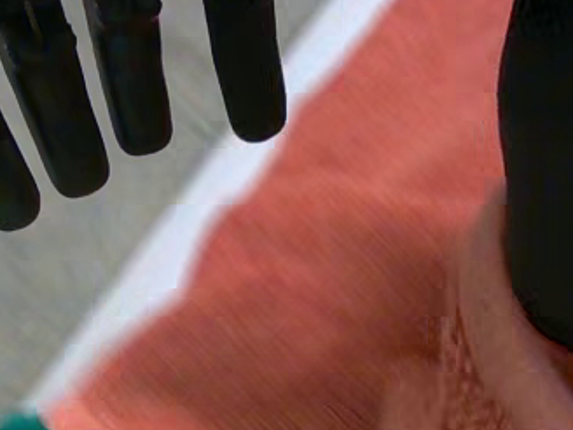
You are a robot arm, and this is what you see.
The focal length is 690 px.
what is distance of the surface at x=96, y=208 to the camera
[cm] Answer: 65.2 cm
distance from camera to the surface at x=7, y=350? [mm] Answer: 617 mm
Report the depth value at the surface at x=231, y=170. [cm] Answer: 59.6 cm
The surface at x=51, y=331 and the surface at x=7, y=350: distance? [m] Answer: 0.044 m
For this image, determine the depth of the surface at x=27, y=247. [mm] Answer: 624 mm
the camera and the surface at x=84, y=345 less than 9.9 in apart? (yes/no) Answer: No
